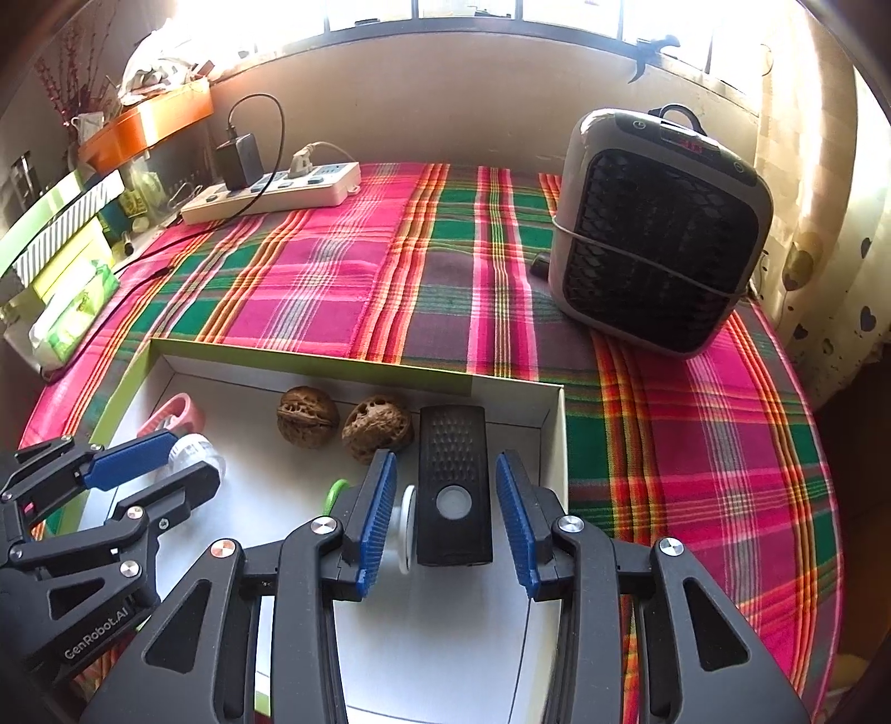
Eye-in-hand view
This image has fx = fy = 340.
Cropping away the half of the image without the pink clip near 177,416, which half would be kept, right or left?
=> left
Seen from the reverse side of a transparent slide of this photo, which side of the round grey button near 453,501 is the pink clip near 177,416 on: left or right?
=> right
